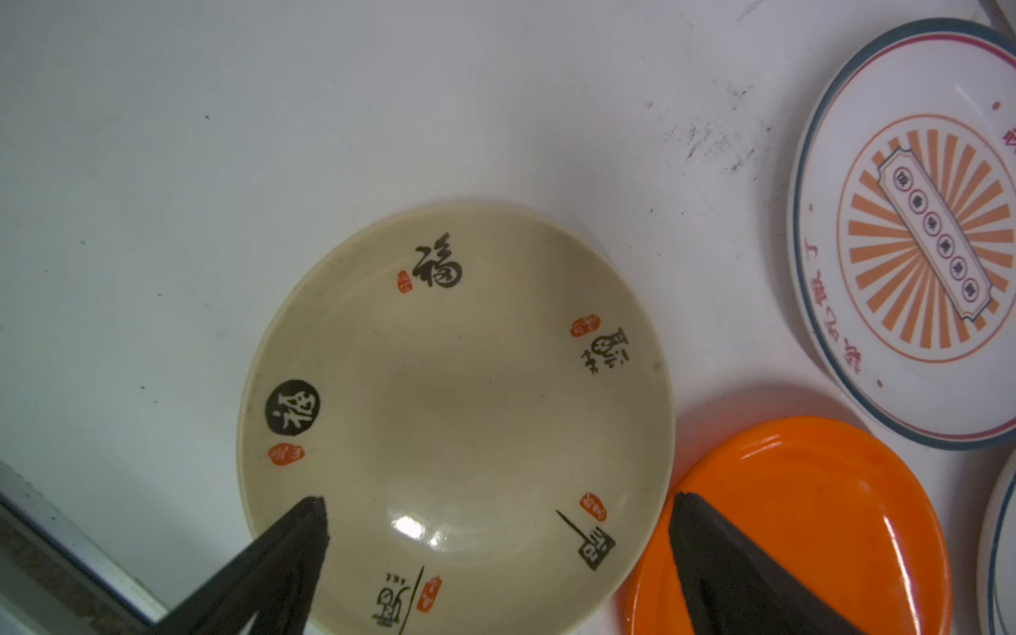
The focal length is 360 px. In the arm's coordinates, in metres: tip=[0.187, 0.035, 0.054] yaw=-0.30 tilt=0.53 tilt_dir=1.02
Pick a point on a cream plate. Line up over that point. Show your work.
Cream plate: pixel (456, 396)
Spot straight below the gripper: (480, 455)
Error right in the picture: about -0.009 m
Error up in the picture: about 0.022 m
Picture right, in the arm's axes = (cos(yaw), sin(yaw)) = (cos(-0.30), sin(-0.30)) = (0.955, -0.296)
Picture up, in the arm's axes = (-sin(yaw), cos(yaw)) = (0.296, 0.955)
Move = error right * picture right + error up * picture up = -0.009 * (0.955, -0.296) + 0.022 * (0.296, 0.955) = (-0.002, 0.024) m
Target = tip + move = (0.187, 0.035) + (-0.002, 0.024) = (0.185, 0.059) m
Distance to move = sqrt((-0.002)^2 + 0.024^2) = 0.024 m
Lined up before moving (within 0.02 m)? 0.024 >= 0.02, so no
